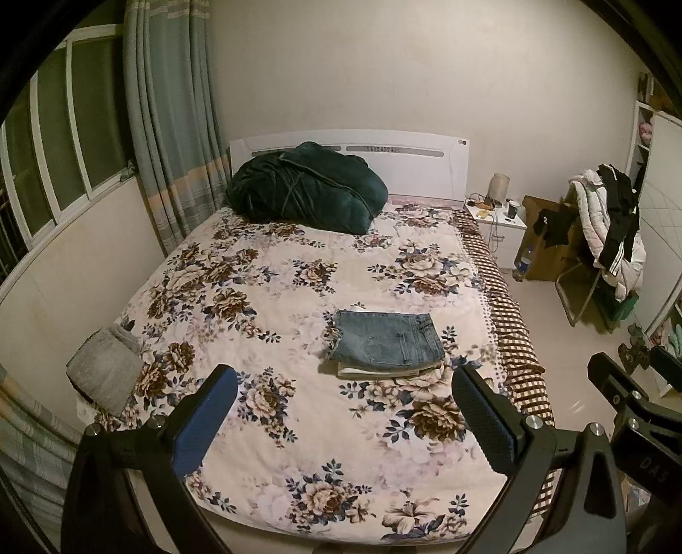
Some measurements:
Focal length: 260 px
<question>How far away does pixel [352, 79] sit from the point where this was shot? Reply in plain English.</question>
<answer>Seen from the camera, pixel [352, 79] lies at a depth of 140.6 centimeters.</answer>
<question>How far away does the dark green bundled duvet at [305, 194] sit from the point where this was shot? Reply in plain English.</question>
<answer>Seen from the camera, the dark green bundled duvet at [305, 194] lies at a depth of 138.9 centimeters.</answer>
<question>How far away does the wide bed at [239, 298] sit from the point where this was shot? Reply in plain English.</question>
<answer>Seen from the camera, the wide bed at [239, 298] lies at a depth of 101.7 centimeters.</answer>
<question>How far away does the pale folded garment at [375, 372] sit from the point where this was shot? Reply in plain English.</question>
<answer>Seen from the camera, the pale folded garment at [375, 372] lies at a depth of 71.5 centimeters.</answer>
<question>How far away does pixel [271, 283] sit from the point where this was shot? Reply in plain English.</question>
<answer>Seen from the camera, pixel [271, 283] lies at a depth of 108.6 centimeters.</answer>
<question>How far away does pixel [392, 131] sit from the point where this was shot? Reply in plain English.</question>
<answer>Seen from the camera, pixel [392, 131] lies at a depth of 160.6 centimeters.</answer>
